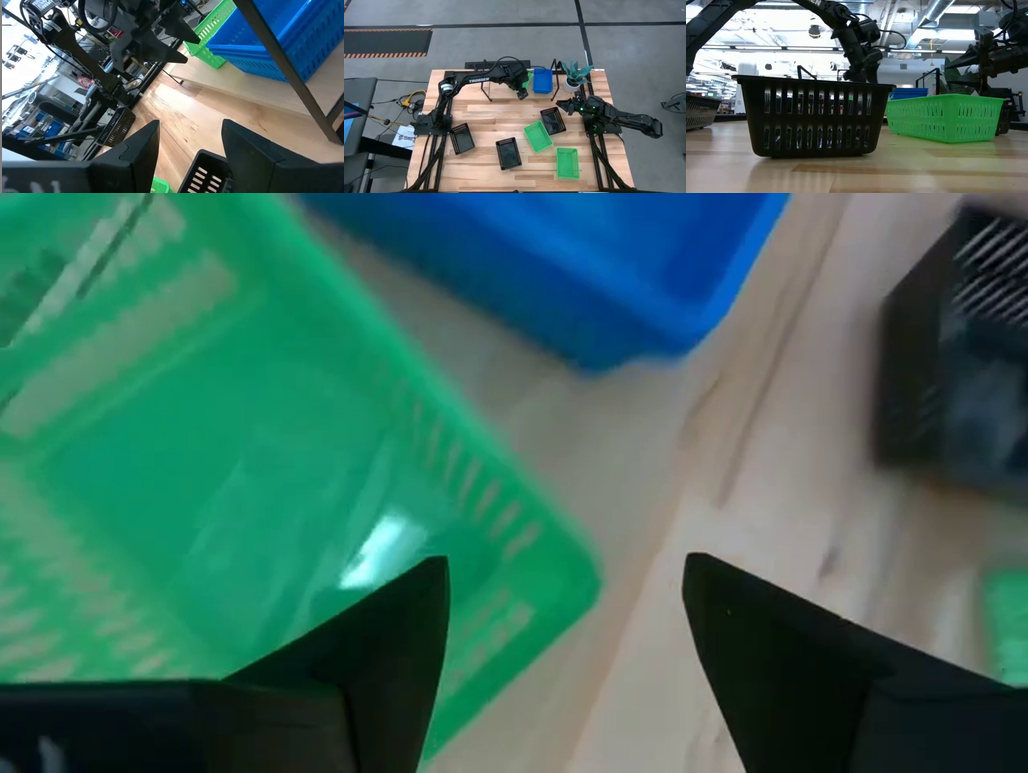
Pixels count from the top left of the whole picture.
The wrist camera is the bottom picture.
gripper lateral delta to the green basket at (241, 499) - left by 0.12 meters
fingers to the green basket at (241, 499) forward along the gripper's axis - 0.10 meters
